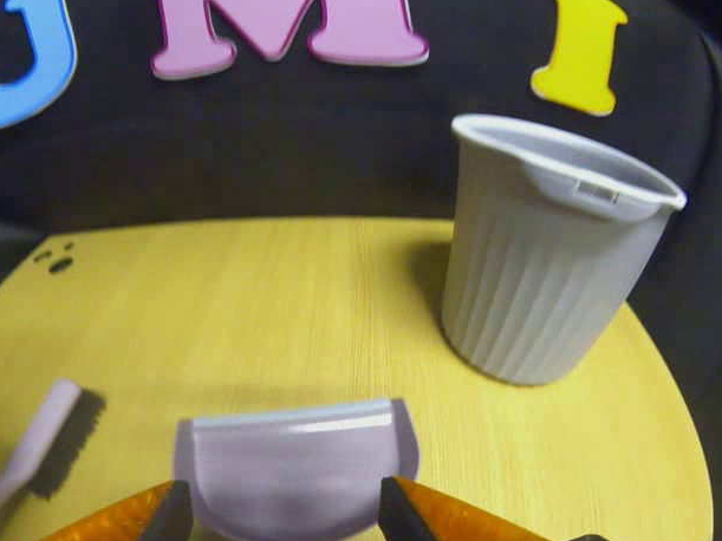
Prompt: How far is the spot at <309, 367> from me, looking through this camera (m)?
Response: Roughly 0.363 m from the viewpoint.

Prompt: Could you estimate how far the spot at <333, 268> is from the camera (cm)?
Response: Roughly 51.2 cm.

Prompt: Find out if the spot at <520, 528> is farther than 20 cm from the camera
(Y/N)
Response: N

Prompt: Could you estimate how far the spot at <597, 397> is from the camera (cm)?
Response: Maybe 34.5 cm.

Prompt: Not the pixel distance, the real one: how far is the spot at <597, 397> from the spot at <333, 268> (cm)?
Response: They're about 38.4 cm apart.

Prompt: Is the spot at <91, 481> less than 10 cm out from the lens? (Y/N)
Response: N

